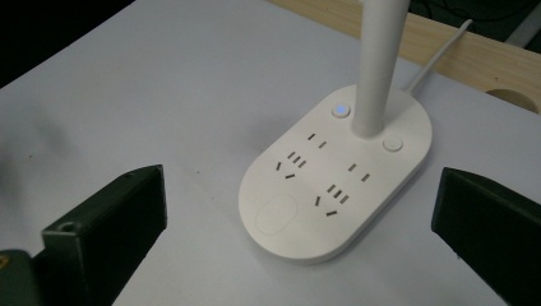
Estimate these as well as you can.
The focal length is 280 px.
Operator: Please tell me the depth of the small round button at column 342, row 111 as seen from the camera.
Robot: 239 mm.
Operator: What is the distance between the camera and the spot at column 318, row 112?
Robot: 247 mm.
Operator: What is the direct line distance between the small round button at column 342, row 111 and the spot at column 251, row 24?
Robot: 216 mm.
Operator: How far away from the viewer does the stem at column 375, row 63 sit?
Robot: 159 mm.
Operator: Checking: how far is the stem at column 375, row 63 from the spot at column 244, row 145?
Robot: 157 mm.
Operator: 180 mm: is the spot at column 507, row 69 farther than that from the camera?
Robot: Yes.
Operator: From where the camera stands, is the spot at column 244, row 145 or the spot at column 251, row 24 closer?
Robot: The spot at column 244, row 145.
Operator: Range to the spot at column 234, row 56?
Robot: 354 mm.
